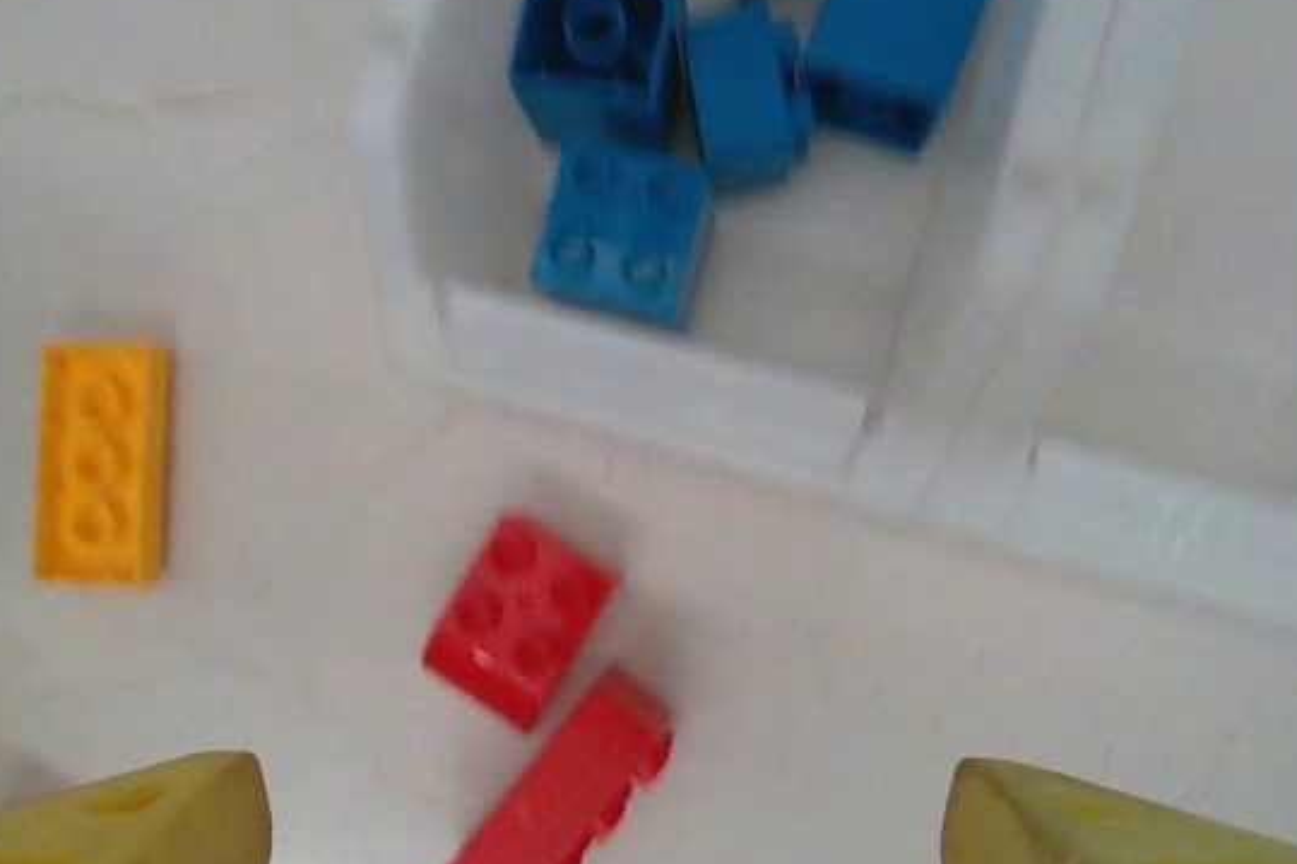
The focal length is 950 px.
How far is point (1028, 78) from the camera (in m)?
0.150
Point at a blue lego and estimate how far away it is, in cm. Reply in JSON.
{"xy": [901, 13], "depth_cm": 19.6}
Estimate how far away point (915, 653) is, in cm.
22.3
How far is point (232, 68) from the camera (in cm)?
25.7
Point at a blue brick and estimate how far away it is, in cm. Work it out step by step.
Position in the image: (629, 217)
Edges: (605, 312), (647, 152)
Size in the image = √((647 − 605)² + (312 − 152)²) = 165 px
True size ≈ 3.4 cm
Distance = focal length × true size / size in the image = 950 × 3.4 / 165 = 19.6 cm
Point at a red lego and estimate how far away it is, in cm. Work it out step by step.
Position in the image: (612, 742)
Edges: (515, 783), (588, 843)
Size in the image = √((588 − 515)² + (843 − 783)²) = 94 px
True size ≈ 2.0 cm
Distance = focal length × true size / size in the image = 950 × 2.0 / 94 = 20.2 cm
